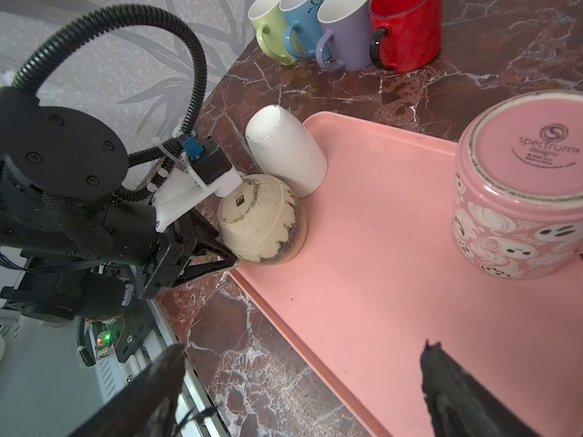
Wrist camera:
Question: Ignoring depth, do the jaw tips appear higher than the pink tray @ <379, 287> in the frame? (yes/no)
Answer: No

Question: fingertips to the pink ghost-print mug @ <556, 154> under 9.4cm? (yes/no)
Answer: No

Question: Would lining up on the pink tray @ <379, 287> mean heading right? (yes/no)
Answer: Yes

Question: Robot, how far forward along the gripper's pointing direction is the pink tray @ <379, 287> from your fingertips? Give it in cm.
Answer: 14.4cm

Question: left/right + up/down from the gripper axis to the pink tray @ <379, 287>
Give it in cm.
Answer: Right: 8.0cm / down: 10.0cm

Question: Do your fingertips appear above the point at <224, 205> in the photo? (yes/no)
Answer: No

